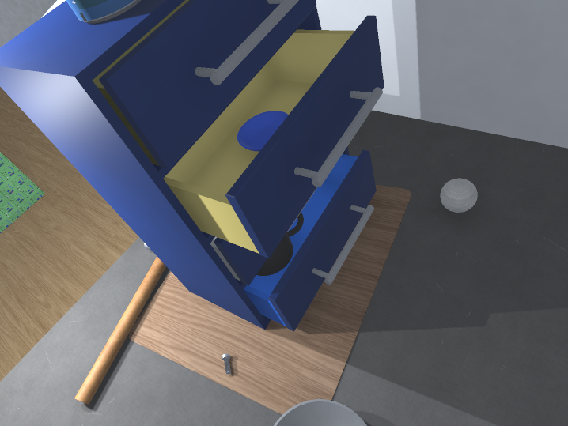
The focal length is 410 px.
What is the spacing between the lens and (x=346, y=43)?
0.472 meters

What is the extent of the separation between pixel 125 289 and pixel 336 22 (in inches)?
29.08

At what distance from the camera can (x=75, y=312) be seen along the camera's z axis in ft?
2.589

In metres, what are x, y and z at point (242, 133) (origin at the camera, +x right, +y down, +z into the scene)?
(-0.057, -0.108, 0.563)

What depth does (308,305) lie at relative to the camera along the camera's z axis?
0.641 m

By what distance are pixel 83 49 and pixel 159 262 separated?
493 millimetres

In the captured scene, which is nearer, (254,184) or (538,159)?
(254,184)

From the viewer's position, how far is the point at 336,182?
781mm

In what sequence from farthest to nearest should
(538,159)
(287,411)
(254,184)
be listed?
(538,159) > (287,411) > (254,184)

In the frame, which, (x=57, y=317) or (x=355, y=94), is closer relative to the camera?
(x=355, y=94)

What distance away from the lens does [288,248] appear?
69.4cm

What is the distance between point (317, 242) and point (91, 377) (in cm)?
42.6

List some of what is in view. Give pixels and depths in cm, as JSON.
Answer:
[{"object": "ball", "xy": [459, 195], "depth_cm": 65.2}, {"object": "bowl", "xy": [259, 130], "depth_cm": 57.5}, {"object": "hammer", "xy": [120, 333], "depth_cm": 69.8}]

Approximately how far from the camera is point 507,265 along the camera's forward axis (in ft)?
2.003

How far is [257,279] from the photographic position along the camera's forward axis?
0.701m

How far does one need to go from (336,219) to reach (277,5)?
314 millimetres

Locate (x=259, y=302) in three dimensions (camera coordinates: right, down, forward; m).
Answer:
(-0.037, 0.132, 0.607)

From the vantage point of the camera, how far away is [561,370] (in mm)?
508
